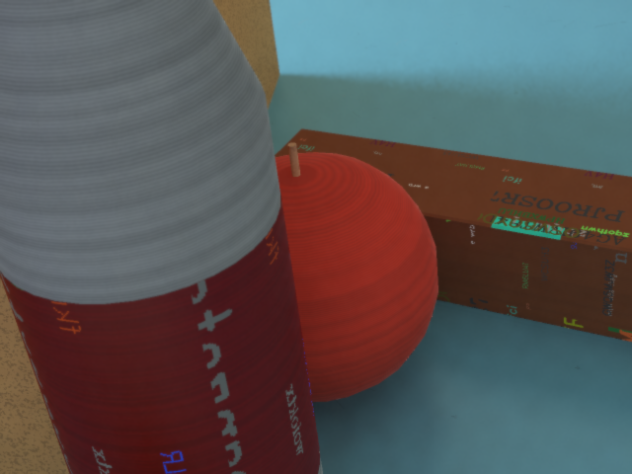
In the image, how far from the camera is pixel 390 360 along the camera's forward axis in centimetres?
29.8

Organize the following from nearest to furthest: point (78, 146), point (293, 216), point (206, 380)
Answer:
point (78, 146) → point (206, 380) → point (293, 216)

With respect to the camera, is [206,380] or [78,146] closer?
[78,146]

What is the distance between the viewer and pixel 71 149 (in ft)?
0.560

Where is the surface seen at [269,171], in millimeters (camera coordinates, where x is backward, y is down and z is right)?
(-197, -13, -9)

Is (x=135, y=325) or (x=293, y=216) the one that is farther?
(x=293, y=216)

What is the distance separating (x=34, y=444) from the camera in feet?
0.921

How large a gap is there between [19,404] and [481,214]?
0.160 metres

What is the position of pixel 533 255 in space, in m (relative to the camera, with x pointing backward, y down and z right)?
(-0.330, 0.006, 0.071)

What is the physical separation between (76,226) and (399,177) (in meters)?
0.202

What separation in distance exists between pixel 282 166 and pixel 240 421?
11.2cm

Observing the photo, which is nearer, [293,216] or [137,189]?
[137,189]

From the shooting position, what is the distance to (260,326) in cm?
20.4

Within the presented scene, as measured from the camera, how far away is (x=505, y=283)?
342 mm

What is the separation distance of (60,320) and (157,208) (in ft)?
0.106

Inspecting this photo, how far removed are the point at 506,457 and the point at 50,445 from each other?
0.131m

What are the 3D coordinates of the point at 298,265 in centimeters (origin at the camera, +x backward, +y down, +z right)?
(-28.0, 0.8, -0.5)

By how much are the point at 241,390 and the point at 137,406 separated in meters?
0.021

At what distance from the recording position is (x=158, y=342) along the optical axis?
191 mm

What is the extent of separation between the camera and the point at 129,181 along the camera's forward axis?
0.566ft

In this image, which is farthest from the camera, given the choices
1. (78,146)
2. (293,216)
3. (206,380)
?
(293,216)

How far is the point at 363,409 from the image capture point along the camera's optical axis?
12.58 inches

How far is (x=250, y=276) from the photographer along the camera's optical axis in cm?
19.6
